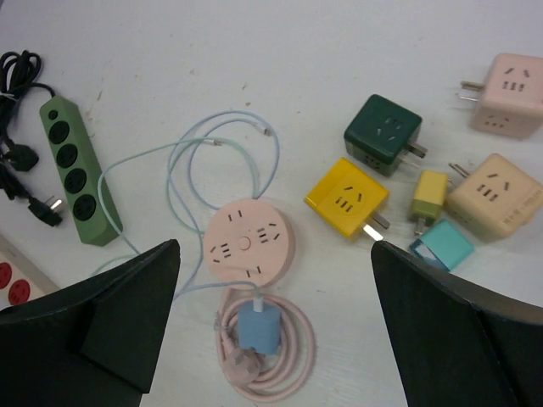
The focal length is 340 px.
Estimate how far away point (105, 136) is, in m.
0.495
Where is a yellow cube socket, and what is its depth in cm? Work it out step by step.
Location: (348, 197)
Endpoints: (335, 227), (375, 180)
Size in the image = √((375 - 335)² + (227 - 180)²) = 62 px
Actual size ≈ 5.8 cm
Depth = focal length × actual size / size in the image = 340 × 5.8 / 62 = 31.8 cm
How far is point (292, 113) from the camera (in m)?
0.415
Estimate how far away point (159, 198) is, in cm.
44.4
